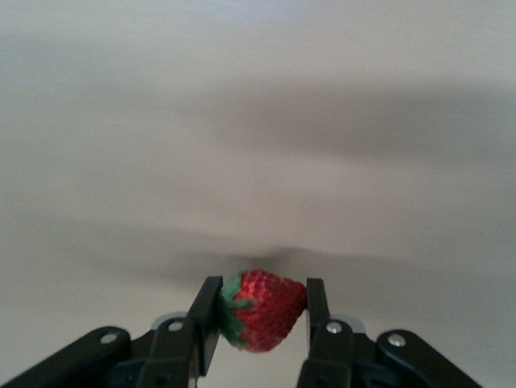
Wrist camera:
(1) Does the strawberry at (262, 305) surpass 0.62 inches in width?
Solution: yes
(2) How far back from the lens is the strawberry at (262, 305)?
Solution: Maybe 13.5 centimetres.
